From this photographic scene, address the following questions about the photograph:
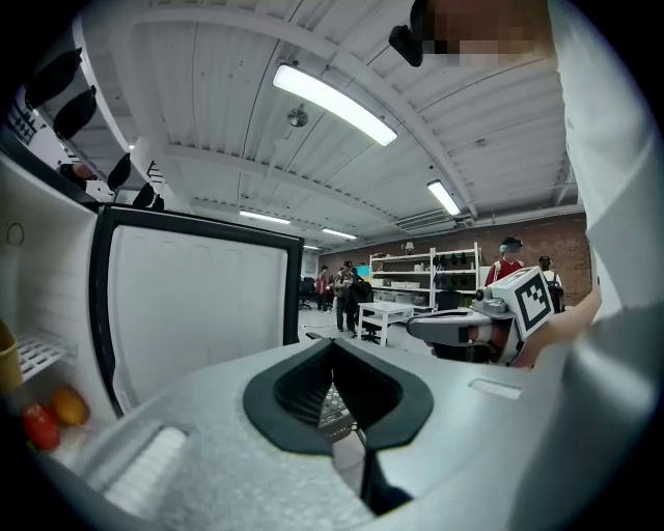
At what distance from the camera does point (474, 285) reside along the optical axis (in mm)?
2562

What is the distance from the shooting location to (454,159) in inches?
66.97

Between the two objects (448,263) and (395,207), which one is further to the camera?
(395,207)

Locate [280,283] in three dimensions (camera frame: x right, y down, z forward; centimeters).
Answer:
(-10.7, 4.5, 32.1)

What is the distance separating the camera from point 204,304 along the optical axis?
9.10 inches

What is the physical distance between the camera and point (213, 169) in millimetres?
2199

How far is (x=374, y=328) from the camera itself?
2383 millimetres

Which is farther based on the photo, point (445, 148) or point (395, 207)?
point (395, 207)

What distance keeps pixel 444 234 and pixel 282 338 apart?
14.809 feet

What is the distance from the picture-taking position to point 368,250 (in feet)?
15.060

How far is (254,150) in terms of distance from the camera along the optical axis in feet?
6.362

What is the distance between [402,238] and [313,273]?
2782 mm

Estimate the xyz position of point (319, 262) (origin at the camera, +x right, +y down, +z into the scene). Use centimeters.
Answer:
(-38.5, 1.0, 492.0)

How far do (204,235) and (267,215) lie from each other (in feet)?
13.297

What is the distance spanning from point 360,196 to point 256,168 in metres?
2.139

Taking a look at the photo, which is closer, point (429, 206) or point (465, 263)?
point (465, 263)

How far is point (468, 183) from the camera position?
6.926ft

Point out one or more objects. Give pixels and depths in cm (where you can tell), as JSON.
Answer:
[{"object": "fruit", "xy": [70, 407]}, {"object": "door", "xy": [196, 312], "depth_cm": 22.0}]
